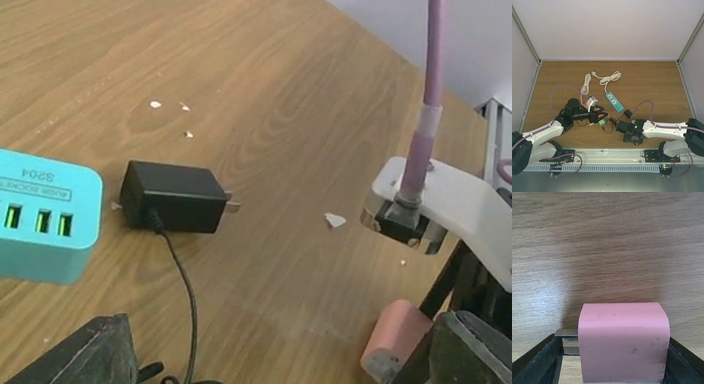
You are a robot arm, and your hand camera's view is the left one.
**How broad is the black plug at pixel (x=174, y=197)? Tell me briefly.**
Something like 3.5 centimetres.

**How long is the black plug at pixel (x=174, y=197) from one end to the other? Tell me briefly.**
It comes to about 5.7 centimetres.

